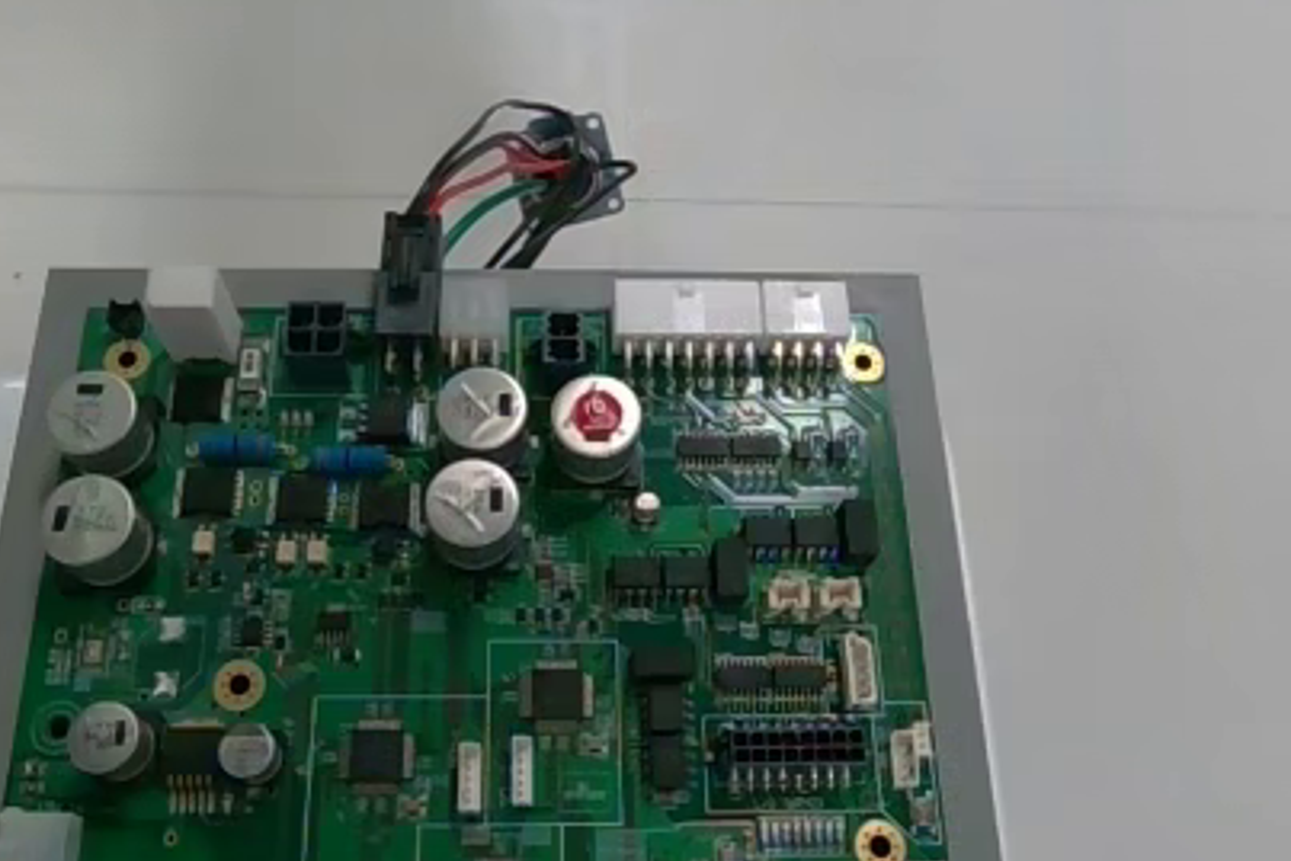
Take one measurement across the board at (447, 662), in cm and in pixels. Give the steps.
Actual span ≈ 17.3 cm
Opposite edges: (26, 668), (923, 657)
Apparent span = √((923 - 26)² + (668 - 657)²) = 897 px
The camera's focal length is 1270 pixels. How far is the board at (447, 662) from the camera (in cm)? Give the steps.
Distance = focal length · actual span / apparent span = 1270 · 17.3 / 897 = 24.5 cm
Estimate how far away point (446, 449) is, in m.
0.252
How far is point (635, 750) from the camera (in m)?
0.236
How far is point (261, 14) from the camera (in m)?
0.495
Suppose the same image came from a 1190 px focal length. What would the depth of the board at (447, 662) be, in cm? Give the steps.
Distance = focal length · actual span / apparent span = 1190 · 17.3 / 897 = 23.0 cm
